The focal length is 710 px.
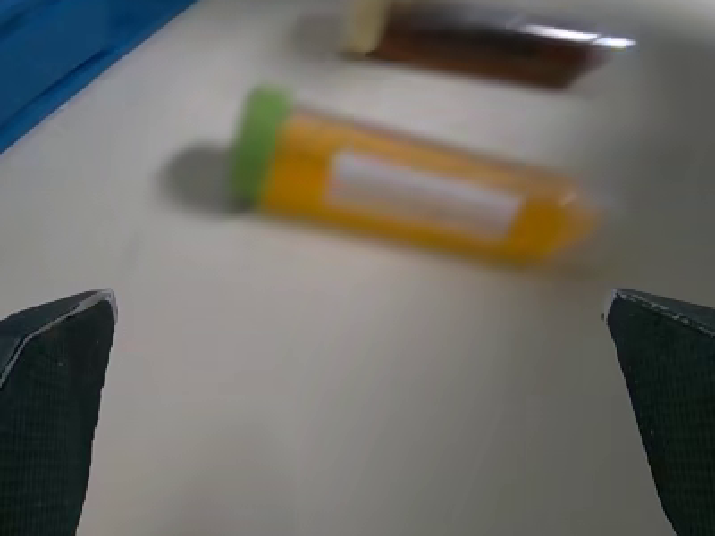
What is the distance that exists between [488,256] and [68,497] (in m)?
0.165

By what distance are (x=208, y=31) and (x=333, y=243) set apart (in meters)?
0.122

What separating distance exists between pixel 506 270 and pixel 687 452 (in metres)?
0.140

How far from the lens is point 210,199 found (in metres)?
0.214

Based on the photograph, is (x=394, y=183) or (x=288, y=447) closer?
(x=288, y=447)

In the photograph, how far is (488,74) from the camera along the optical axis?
0.988ft

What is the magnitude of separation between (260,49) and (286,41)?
0.043ft

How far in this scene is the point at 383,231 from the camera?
0.218 meters

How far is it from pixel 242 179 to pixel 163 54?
9.0 centimetres

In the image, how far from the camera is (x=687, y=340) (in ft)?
0.279

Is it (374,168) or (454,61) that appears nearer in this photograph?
(374,168)

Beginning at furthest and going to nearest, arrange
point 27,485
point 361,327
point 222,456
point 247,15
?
point 247,15 → point 361,327 → point 222,456 → point 27,485

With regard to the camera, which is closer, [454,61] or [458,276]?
[458,276]

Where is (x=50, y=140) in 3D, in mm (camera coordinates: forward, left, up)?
(217, 98, 41)

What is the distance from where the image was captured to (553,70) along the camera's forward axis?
1.000 feet

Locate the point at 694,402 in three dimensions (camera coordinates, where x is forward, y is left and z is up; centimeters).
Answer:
(8.3, -3.8, -1.5)

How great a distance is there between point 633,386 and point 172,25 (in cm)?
23.7

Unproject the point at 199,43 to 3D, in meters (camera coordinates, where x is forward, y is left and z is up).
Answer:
(0.272, 0.062, 0.089)

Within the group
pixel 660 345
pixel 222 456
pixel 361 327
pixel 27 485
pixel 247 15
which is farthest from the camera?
pixel 247 15

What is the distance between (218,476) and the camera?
0.155 m

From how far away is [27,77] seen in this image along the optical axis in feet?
0.680

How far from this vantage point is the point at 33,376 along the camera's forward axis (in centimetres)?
7.1

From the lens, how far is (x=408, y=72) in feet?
0.950
